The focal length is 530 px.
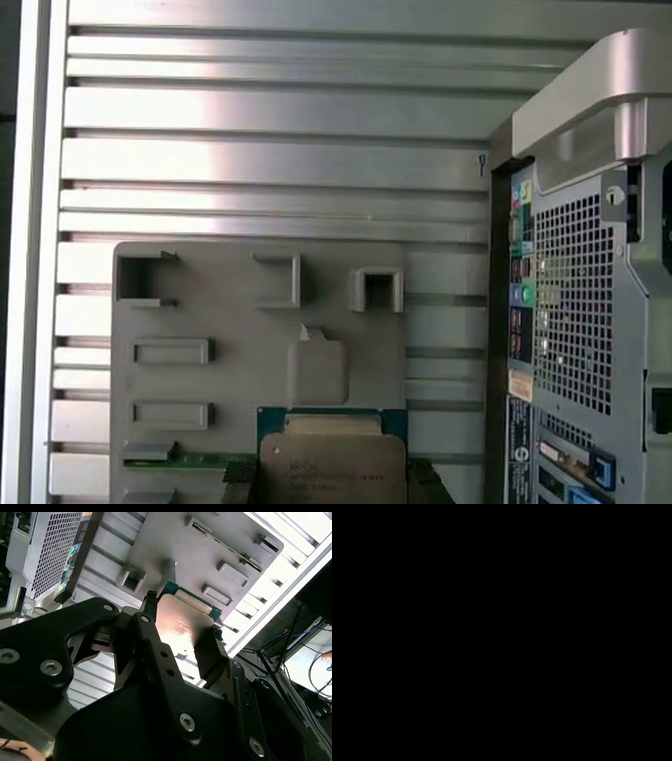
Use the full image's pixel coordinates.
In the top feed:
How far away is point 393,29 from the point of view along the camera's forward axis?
16.29 inches

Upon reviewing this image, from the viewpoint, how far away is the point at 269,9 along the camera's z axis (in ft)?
1.339

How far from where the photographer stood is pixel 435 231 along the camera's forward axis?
40.4cm

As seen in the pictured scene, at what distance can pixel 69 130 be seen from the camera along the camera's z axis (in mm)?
394

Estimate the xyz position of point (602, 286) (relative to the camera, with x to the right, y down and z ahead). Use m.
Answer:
(0.134, 0.018, 0.270)

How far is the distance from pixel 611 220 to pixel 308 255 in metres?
0.200

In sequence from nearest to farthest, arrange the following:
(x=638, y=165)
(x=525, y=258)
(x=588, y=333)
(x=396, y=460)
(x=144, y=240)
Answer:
(x=396, y=460) → (x=638, y=165) → (x=588, y=333) → (x=525, y=258) → (x=144, y=240)

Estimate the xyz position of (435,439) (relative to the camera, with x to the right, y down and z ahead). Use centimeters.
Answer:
(7.5, 14.1, 39.2)

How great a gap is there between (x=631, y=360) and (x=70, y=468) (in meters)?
0.375

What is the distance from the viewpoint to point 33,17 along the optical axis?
1.293 ft

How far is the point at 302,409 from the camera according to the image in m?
0.163

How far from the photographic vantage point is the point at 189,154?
396 millimetres

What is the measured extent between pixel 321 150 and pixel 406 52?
3.97 inches

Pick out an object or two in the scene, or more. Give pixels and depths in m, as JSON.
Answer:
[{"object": "cpu", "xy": [332, 498], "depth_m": 0.148}, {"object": "slatted table", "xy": [277, 128], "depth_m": 0.402}]

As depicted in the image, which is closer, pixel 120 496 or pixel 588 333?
pixel 588 333

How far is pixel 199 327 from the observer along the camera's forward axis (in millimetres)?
380

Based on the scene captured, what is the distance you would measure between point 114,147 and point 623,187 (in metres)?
0.338

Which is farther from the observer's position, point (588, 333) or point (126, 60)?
point (126, 60)
